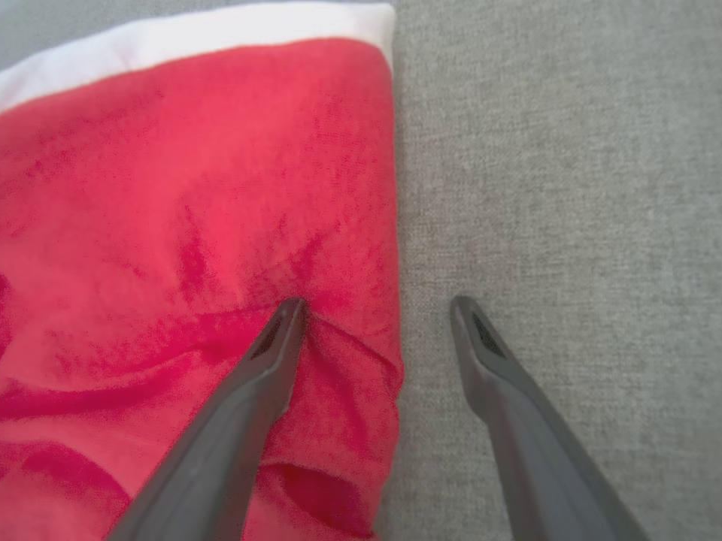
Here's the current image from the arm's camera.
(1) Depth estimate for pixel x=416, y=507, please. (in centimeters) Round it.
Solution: 9 centimeters
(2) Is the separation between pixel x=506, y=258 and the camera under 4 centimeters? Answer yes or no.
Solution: no
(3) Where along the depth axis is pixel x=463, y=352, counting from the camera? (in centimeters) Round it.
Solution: 9 centimeters
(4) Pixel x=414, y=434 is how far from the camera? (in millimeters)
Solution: 95 millimeters
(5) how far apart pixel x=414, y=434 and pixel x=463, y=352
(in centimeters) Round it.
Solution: 3 centimeters
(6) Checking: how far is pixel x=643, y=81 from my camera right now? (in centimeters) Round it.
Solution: 9 centimeters
